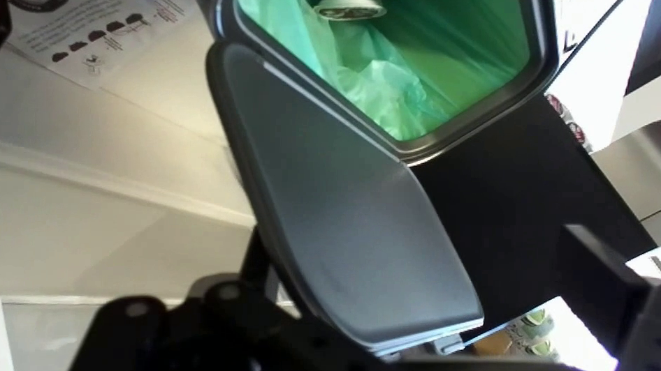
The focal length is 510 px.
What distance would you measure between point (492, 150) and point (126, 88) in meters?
0.377

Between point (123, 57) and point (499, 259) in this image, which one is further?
point (499, 259)

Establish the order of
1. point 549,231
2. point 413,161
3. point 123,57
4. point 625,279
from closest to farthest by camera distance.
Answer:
point 625,279 → point 413,161 → point 123,57 → point 549,231

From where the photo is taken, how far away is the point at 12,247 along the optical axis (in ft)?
1.001

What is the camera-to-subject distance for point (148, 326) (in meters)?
0.100

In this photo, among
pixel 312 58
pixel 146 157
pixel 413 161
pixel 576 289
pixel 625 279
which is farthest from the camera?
pixel 146 157

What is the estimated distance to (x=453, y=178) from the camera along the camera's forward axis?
0.569 meters

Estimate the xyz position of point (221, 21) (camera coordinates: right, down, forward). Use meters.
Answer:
(-0.036, -0.055, 0.170)

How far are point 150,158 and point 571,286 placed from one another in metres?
0.407

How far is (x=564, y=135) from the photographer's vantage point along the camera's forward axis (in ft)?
1.740

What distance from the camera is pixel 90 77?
1.436ft

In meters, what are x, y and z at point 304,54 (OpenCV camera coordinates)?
(-0.012, -0.060, 0.234)

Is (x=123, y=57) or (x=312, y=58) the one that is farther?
(x=123, y=57)

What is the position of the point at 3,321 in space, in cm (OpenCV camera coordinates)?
(-17.6, 7.3, 27.2)

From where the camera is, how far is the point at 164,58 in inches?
17.79

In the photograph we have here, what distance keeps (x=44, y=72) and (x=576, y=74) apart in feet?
2.633

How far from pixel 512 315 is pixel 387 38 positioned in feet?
1.032

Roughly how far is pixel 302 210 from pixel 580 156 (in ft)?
1.480

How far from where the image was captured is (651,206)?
22.99 inches

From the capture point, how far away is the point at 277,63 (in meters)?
0.198

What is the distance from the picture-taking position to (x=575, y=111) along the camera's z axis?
3.383 feet

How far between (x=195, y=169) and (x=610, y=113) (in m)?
0.994
